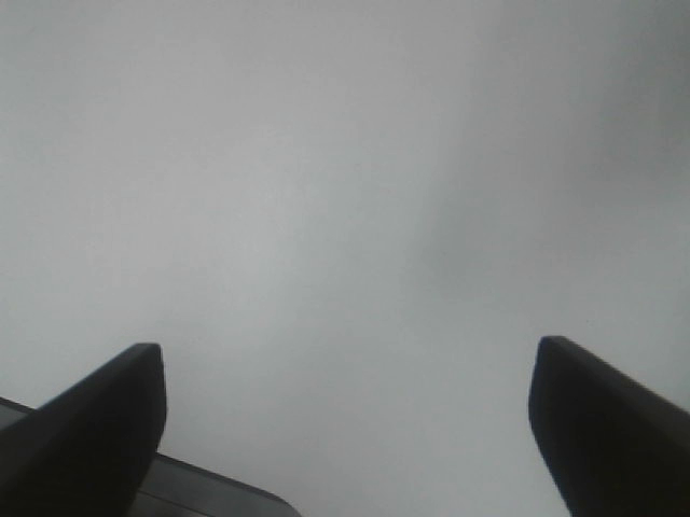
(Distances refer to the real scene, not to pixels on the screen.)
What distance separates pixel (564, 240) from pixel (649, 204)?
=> 4.9 centimeters
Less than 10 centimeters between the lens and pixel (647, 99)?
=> no
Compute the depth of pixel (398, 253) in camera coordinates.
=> 33.0 centimeters
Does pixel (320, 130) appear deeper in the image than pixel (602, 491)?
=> yes
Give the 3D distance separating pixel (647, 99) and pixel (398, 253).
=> 16.1 centimeters
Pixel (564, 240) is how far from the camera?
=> 31.5 centimeters
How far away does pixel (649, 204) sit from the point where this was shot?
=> 30.6 centimeters
